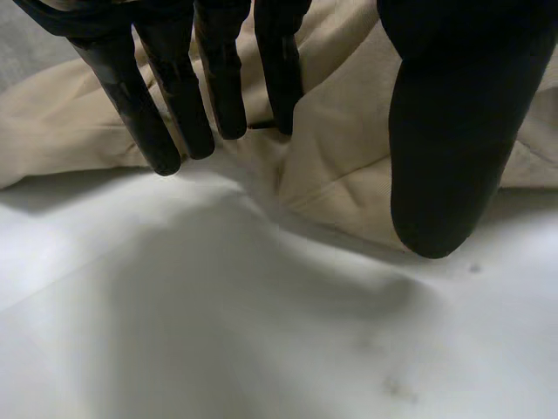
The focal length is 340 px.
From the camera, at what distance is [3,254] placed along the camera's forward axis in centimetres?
22.9

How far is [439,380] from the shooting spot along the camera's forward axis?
153mm

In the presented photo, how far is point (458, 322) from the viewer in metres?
0.170

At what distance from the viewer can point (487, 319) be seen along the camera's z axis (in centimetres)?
17.0

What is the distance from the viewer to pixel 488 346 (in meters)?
0.161

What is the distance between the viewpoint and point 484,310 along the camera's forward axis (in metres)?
0.173
